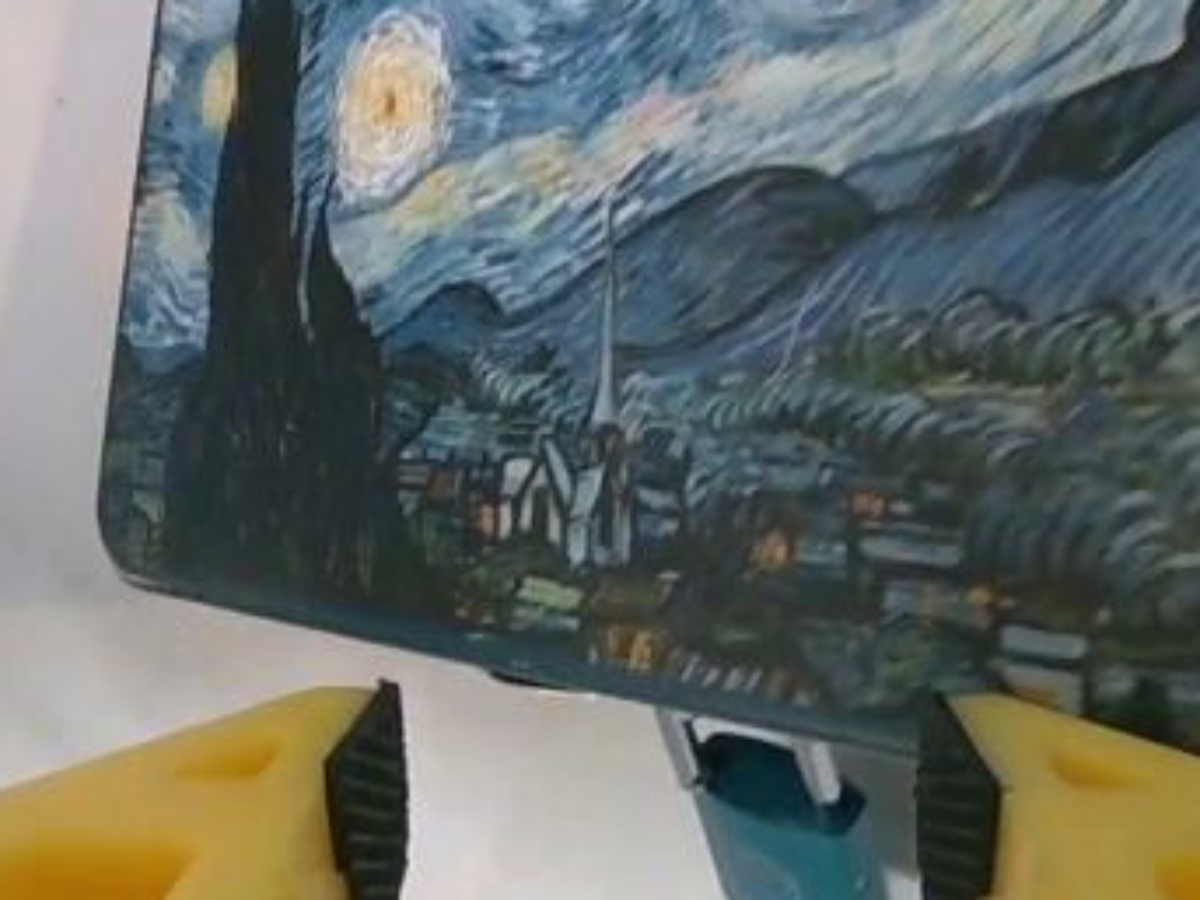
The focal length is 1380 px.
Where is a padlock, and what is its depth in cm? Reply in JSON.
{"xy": [785, 817], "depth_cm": 16.5}
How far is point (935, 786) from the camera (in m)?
0.09
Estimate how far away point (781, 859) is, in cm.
16.6
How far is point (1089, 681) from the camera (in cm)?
9.2
